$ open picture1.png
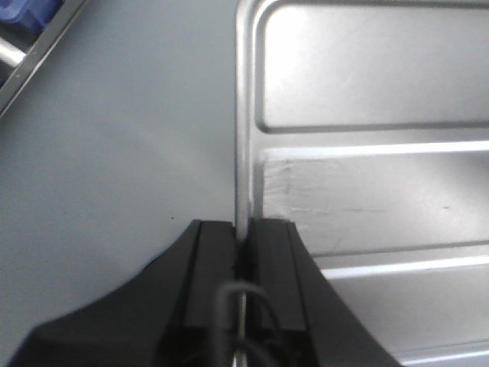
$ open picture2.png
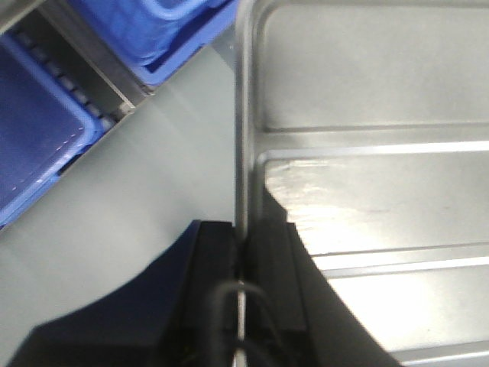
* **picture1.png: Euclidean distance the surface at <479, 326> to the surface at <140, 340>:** 5.5 inches
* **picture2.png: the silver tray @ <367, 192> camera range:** 6.0 inches
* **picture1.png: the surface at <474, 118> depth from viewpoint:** 4.8 inches
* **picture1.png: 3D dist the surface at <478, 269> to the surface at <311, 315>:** 4.0 inches
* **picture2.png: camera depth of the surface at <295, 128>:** 5.6 inches
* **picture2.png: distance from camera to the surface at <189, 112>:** 39.2 inches
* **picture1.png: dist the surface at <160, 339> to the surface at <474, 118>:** 4.6 inches
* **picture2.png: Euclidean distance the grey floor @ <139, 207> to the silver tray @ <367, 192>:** 34.8 inches
